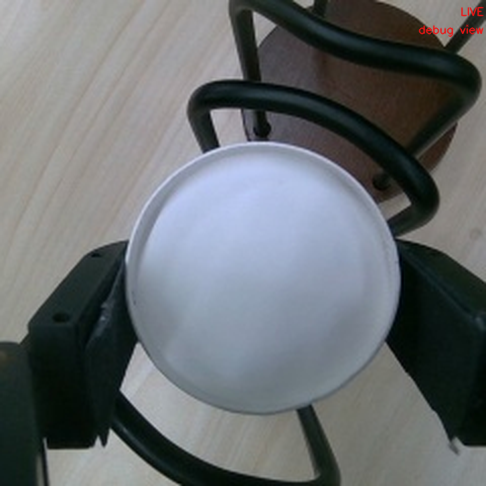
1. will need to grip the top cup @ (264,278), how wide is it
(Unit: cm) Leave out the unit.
5.2
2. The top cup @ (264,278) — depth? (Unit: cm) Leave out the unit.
8.4
